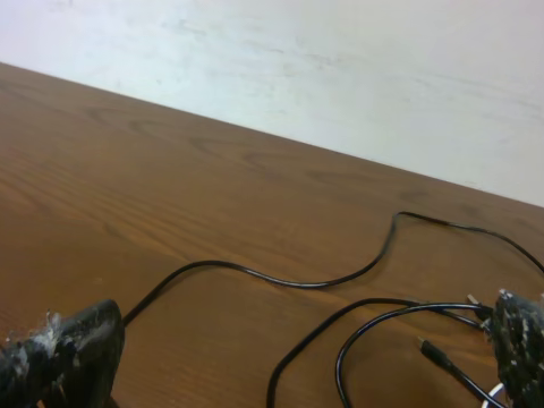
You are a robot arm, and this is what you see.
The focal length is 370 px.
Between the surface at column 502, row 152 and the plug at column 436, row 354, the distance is 0.360 meters.
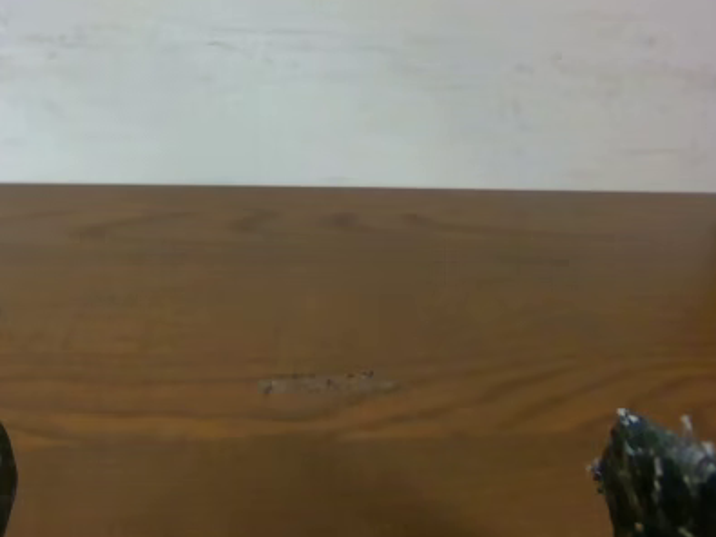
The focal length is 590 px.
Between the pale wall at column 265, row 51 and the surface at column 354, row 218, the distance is 0.173 meters.
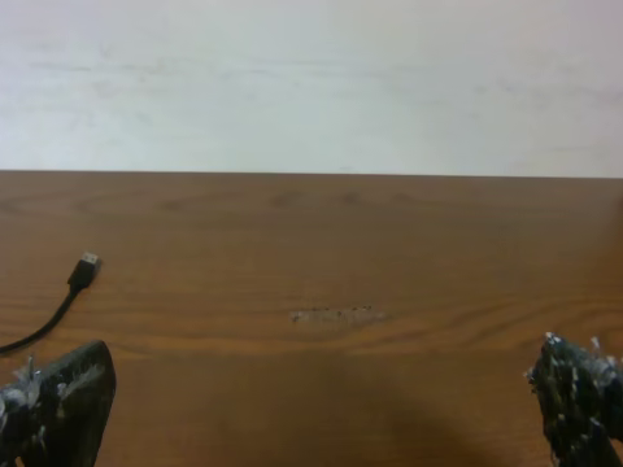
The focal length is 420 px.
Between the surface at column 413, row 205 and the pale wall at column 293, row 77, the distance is 0.224 meters.
